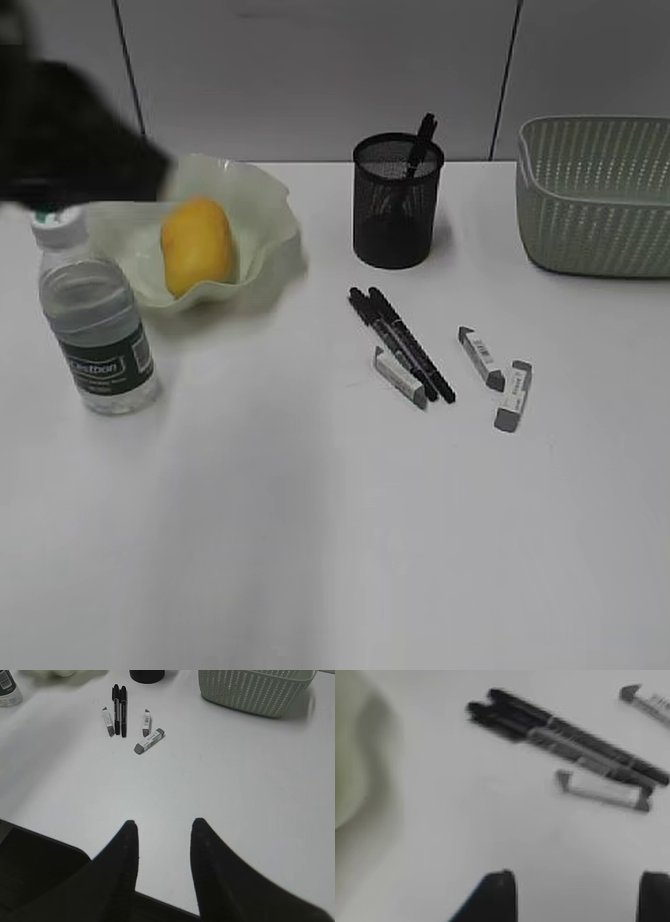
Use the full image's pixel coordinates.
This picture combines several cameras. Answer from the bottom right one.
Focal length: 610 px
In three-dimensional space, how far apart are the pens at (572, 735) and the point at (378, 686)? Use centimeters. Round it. Roughly 14 centimeters.
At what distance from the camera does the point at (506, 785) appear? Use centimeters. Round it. Roughly 40 centimeters.
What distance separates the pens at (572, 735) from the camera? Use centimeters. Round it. Roughly 40 centimeters.
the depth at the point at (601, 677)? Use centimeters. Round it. Roughly 42 centimeters.
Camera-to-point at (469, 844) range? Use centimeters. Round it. Roughly 38 centimeters.
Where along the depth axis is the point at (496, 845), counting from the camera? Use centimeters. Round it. Roughly 38 centimeters.
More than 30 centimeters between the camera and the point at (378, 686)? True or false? True.
